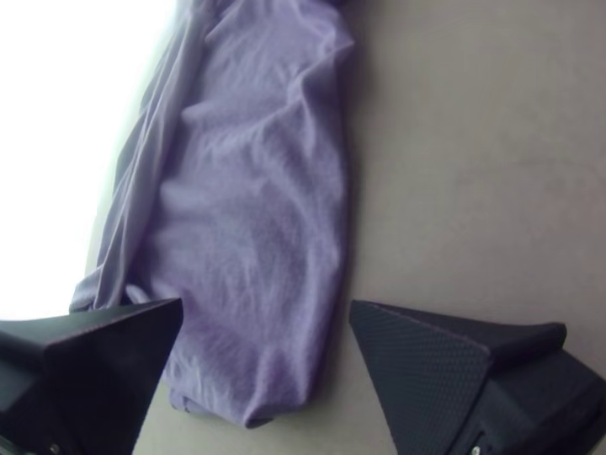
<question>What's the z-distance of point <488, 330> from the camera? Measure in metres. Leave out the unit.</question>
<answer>0.055</answer>
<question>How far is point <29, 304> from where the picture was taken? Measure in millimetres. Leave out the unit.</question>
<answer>381</answer>
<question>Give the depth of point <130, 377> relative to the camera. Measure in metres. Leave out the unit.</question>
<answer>0.063</answer>
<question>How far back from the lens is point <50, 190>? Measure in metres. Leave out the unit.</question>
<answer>0.430</answer>
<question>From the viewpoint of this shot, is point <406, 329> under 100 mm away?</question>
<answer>yes</answer>
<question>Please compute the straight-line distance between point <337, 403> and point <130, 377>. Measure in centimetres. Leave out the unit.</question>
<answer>8.9</answer>
